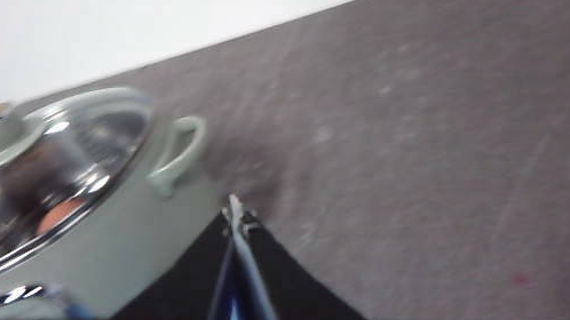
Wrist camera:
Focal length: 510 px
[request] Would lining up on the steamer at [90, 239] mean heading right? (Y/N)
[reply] N
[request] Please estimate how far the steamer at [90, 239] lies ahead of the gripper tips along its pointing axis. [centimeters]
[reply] 17.2
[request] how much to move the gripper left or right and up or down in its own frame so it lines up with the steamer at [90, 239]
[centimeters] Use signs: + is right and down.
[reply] [-9.4, 12.1]
